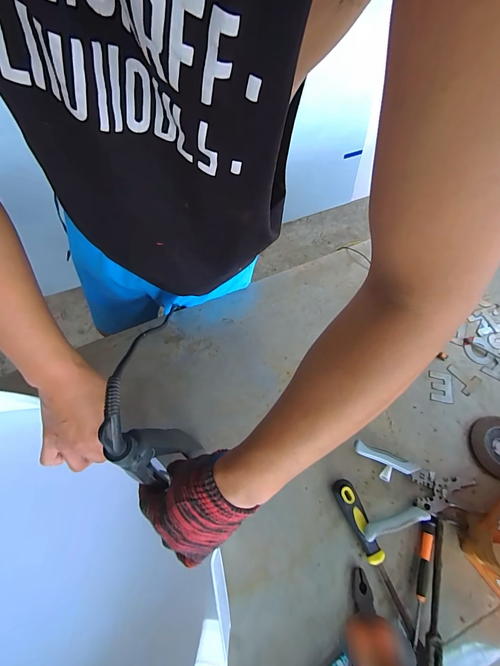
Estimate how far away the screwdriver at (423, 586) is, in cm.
43.0
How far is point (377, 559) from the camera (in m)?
0.423
